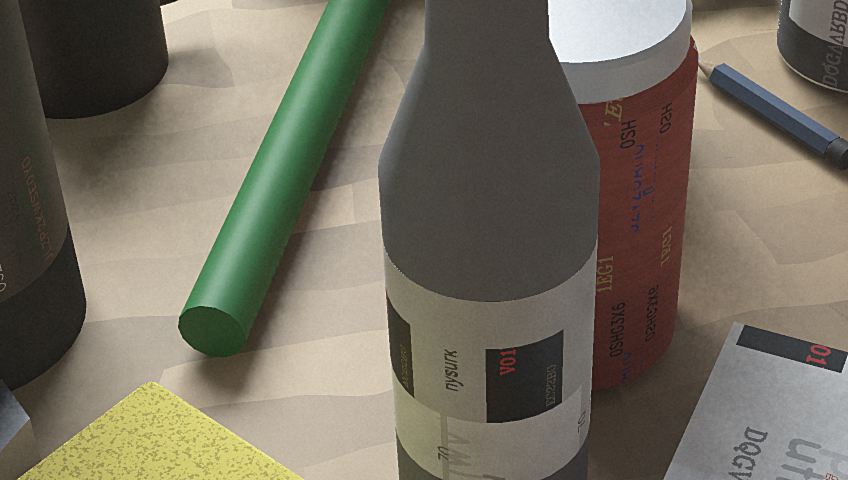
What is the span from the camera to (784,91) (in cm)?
69.9

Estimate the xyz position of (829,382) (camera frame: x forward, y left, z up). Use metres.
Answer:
(0.525, -0.130, -0.046)

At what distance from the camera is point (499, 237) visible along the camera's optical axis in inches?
16.60

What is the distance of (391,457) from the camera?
549 millimetres

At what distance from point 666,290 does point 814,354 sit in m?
0.053

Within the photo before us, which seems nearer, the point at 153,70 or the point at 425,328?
the point at 425,328

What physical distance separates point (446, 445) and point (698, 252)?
0.601ft

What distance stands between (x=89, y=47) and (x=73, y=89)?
22 mm

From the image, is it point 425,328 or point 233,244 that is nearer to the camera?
point 425,328

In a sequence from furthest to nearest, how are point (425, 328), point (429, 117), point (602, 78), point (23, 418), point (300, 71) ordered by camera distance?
1. point (300, 71)
2. point (23, 418)
3. point (602, 78)
4. point (425, 328)
5. point (429, 117)

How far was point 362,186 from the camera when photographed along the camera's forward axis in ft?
2.167

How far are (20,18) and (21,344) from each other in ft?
0.379

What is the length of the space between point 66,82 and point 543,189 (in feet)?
1.080

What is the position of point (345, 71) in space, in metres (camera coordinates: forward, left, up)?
(0.687, 0.033, 0.070)

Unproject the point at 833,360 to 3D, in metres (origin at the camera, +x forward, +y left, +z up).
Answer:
(0.533, -0.133, -0.039)

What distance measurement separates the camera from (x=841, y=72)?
0.685m

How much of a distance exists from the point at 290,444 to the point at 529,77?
196 millimetres

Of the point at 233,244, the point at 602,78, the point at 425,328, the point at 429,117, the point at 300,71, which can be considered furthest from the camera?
the point at 300,71

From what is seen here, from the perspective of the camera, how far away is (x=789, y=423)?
1.681 ft

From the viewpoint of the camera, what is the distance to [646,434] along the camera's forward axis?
553 mm

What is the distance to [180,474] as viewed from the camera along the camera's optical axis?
494 millimetres

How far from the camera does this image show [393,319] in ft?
1.528
